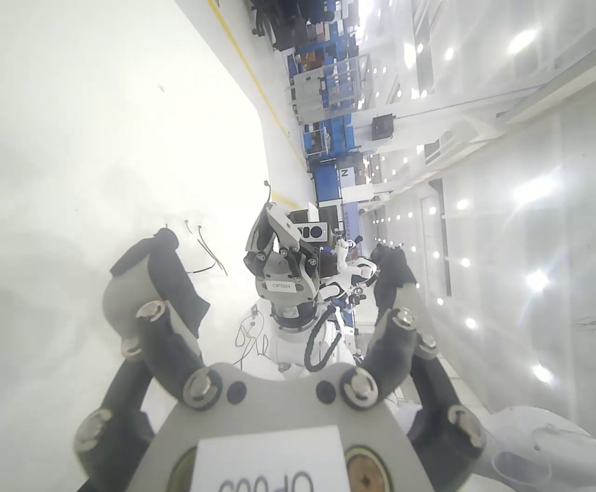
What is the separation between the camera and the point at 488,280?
4.192 metres

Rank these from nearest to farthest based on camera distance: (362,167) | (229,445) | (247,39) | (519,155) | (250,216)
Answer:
(229,445) → (250,216) → (247,39) → (519,155) → (362,167)

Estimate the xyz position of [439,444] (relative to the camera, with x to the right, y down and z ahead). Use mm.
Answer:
(45, 59, 62)

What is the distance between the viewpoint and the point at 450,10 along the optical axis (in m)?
4.442

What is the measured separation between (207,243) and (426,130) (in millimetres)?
6074

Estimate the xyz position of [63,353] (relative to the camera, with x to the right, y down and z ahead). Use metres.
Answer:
(-0.184, 0.090, 0.172)

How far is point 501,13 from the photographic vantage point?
3678mm

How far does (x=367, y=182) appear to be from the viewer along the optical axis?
21.063 feet

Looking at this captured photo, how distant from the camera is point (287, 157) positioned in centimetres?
400.4

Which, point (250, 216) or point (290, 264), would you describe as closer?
point (290, 264)

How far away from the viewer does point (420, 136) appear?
485.9 centimetres

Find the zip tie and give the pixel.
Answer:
(269, 192)

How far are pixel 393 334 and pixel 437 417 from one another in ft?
0.088

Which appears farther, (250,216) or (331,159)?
(331,159)

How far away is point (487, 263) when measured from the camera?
4.191 metres

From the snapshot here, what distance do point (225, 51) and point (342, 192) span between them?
182.07 inches

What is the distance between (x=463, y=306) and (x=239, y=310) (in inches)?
238.90

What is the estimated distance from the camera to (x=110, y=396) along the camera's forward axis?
0.067 metres
